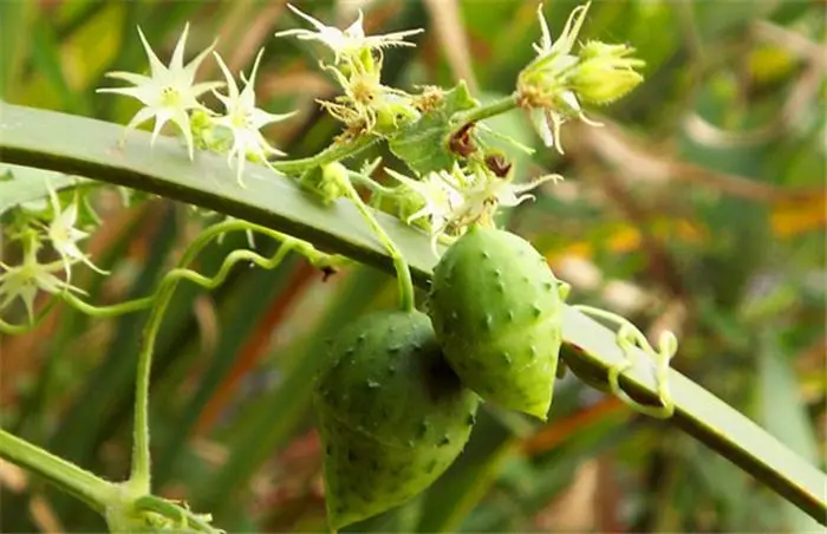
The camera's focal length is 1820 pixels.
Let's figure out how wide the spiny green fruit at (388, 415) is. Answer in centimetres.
1.5
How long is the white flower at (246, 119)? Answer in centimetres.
1.2
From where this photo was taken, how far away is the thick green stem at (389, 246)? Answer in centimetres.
16.9
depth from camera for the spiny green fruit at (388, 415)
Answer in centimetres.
17.2
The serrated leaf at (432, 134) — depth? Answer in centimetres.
16.4
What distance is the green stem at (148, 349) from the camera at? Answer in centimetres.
18.9
